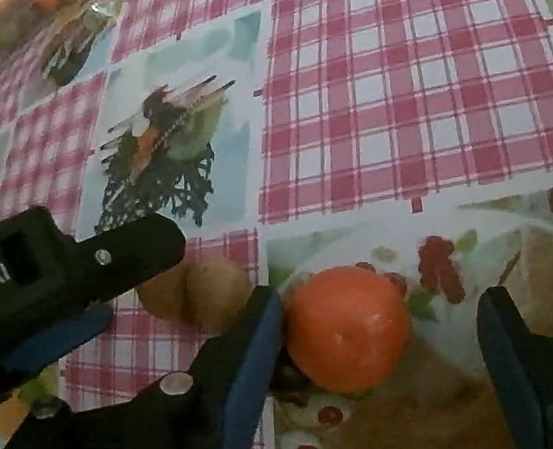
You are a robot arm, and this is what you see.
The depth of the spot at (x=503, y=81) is 5.6 in.
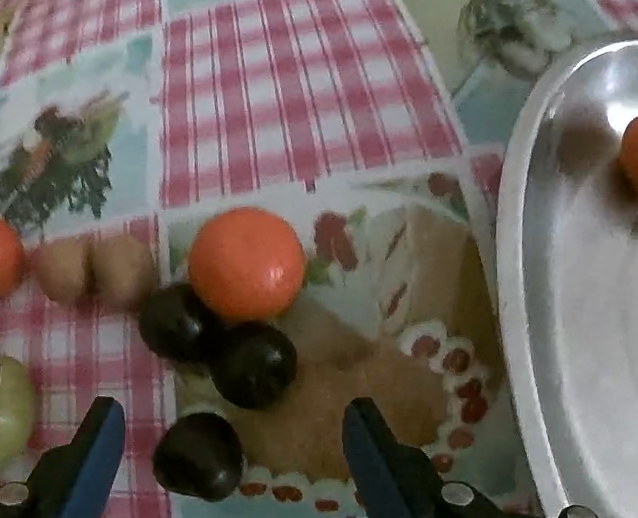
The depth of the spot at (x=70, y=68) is 8.4 in.
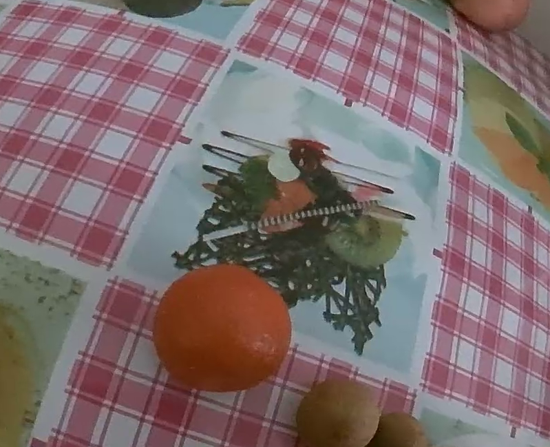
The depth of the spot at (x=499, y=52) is 11.8 in.
